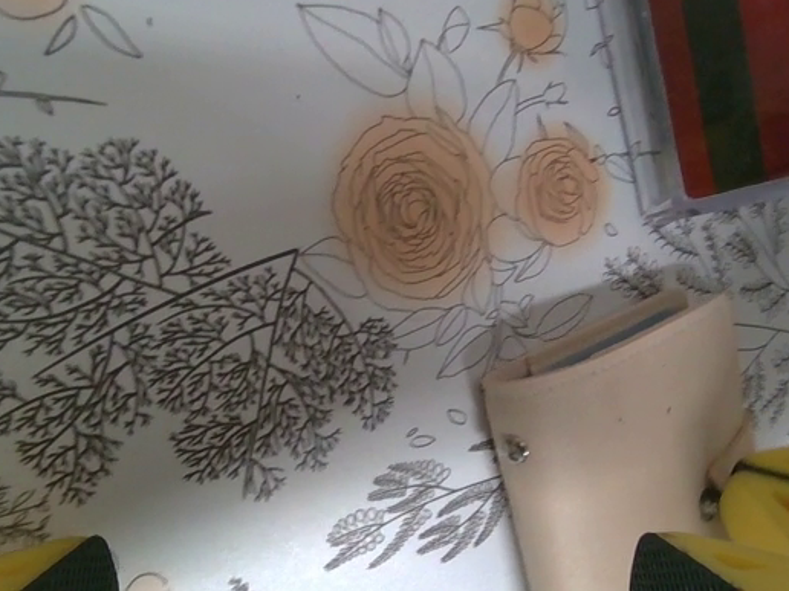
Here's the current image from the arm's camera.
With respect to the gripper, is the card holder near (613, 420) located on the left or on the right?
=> right
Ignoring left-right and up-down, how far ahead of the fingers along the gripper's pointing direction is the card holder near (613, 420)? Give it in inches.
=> 1.7in
